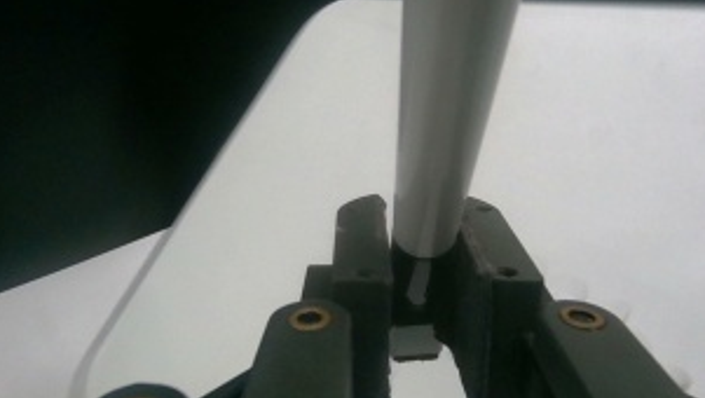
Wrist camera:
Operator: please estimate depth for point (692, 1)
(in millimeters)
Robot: 191 mm
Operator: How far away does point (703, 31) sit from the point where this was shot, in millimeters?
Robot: 183 mm
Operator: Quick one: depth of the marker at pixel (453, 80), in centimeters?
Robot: 6.1 cm
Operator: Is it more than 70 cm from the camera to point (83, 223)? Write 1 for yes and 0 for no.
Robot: 0
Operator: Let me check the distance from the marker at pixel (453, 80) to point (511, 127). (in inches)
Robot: 6.3 in
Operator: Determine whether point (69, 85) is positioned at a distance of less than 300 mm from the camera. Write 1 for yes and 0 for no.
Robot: 0
